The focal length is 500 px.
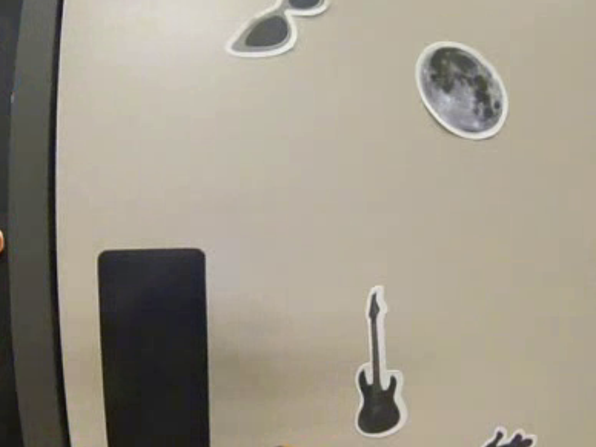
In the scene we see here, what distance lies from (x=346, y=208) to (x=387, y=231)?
0.063 feet

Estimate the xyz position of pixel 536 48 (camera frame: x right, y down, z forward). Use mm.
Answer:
(126, -100, 221)

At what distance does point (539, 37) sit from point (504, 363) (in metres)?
0.180

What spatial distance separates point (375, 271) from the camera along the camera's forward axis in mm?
188

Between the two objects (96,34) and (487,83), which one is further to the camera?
(487,83)

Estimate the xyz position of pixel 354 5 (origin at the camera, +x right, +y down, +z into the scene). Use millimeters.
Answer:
(29, -108, 201)

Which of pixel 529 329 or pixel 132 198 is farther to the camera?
pixel 529 329

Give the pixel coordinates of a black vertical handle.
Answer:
(154, 426)

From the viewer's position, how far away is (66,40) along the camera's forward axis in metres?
0.174

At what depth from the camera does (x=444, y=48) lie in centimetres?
20.7

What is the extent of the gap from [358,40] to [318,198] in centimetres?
8.0

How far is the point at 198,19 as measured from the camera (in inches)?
7.41

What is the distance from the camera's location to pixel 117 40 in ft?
0.592

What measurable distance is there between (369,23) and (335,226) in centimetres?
10.2

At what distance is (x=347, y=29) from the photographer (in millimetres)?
199

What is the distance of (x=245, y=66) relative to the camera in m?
0.189

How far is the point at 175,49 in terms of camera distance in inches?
7.29

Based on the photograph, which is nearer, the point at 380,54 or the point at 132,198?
the point at 132,198
